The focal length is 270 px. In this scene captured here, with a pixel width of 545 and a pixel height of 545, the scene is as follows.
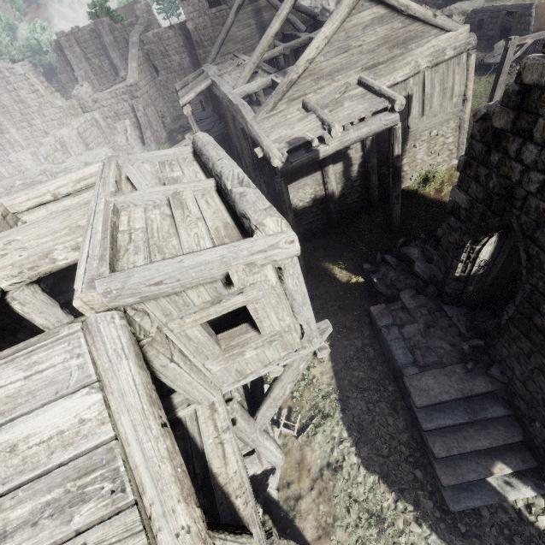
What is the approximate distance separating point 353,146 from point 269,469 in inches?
491

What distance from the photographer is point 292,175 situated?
11.8 meters

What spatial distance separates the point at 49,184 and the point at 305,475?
10.2m

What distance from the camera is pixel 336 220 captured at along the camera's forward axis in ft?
44.8

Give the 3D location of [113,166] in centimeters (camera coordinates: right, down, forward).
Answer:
(-332, -221, 572)

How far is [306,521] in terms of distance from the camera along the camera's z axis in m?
7.63

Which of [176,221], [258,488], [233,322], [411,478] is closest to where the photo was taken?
[176,221]

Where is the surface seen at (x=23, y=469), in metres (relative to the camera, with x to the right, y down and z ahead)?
(-2.30, 1.82, 2.53)

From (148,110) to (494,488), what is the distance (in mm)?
32330

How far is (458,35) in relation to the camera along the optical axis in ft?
34.1

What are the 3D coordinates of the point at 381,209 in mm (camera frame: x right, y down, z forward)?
(5440, -3156, 13683)

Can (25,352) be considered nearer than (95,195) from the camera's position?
Yes

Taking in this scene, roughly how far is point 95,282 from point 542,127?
735 centimetres

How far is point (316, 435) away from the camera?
347 inches

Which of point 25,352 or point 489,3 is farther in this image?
point 489,3

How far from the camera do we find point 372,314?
9.70 metres

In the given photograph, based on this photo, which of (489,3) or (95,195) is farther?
(489,3)

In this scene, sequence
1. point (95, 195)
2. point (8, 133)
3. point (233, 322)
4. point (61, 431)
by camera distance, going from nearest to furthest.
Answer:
point (61, 431) → point (95, 195) → point (233, 322) → point (8, 133)

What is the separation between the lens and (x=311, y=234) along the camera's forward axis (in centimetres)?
1403

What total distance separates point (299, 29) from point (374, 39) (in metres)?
11.1

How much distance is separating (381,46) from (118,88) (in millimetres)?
24322

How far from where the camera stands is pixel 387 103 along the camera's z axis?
913 centimetres

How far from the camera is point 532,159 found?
5068mm
